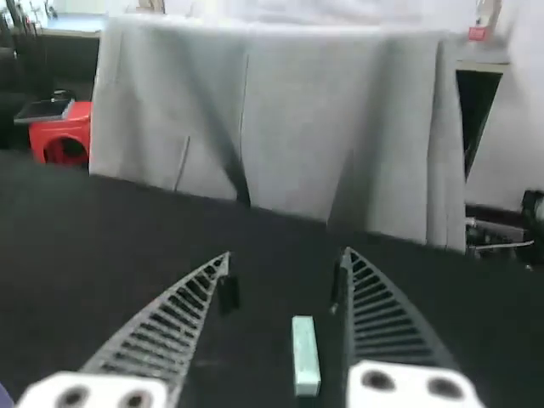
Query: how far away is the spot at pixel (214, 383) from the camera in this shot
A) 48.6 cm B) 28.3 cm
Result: B
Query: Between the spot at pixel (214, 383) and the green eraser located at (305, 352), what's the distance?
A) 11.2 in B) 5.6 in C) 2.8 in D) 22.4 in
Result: C
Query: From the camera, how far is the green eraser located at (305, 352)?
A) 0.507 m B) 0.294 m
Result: B
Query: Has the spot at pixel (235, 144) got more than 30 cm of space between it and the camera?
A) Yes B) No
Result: A
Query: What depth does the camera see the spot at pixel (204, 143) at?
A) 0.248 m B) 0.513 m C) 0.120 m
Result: B
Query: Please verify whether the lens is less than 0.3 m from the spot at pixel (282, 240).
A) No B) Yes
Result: A
